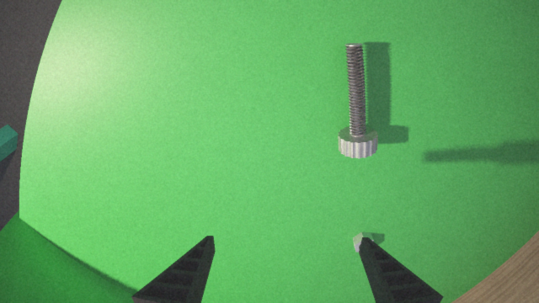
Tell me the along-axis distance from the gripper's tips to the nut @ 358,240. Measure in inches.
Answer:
~5.7 inches
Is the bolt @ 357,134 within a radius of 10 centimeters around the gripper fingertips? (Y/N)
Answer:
N
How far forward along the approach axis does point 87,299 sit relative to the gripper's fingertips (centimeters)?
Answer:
~11.3 centimeters
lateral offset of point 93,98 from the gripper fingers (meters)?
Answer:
left by 0.206 meters
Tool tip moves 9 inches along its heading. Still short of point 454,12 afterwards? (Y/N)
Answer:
N
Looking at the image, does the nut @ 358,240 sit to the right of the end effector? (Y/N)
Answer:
Y
